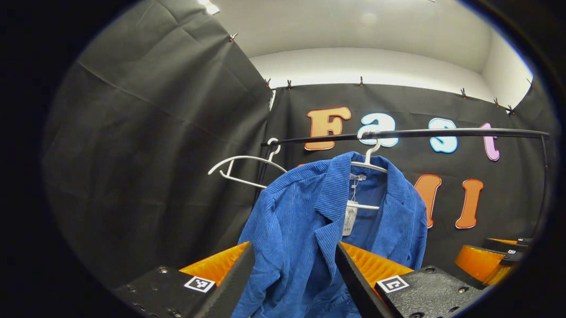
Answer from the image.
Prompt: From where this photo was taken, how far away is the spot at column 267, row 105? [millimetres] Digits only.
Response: 1186

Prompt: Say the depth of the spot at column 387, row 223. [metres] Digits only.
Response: 0.261

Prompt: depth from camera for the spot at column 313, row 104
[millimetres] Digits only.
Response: 1057

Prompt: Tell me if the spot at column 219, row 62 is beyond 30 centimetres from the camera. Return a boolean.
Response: true

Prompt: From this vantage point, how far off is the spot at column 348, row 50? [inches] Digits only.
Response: 68.1

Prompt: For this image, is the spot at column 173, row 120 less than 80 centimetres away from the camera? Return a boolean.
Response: true

